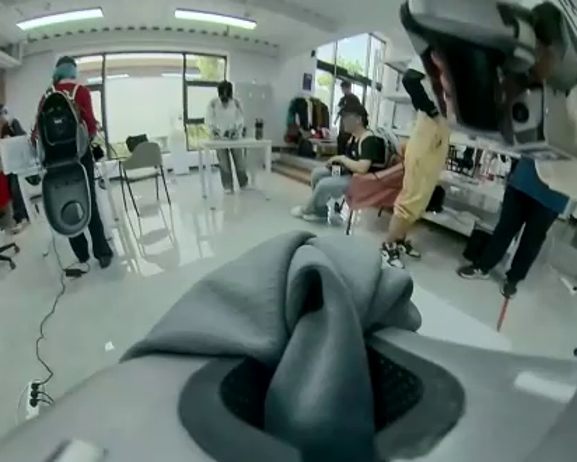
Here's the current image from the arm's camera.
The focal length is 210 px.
Tell me how far into the scene point [303, 137] sits, measured from the camera. No need to be exact. Don't use digits.

Four hundred eighty-two centimetres

Find the depth of point [170, 200]. No need to be exact. Don't use digits.

Two hundred fifty-one centimetres

camera to point [313, 25] longer than camera to point [146, 137]? Yes or no?

No

Which one's further back, point [230, 53] or point [289, 133]?

Point [289, 133]

distance from camera to point [217, 255]? No need to be exact. Don't use digits.

One hundred sixty-eight centimetres

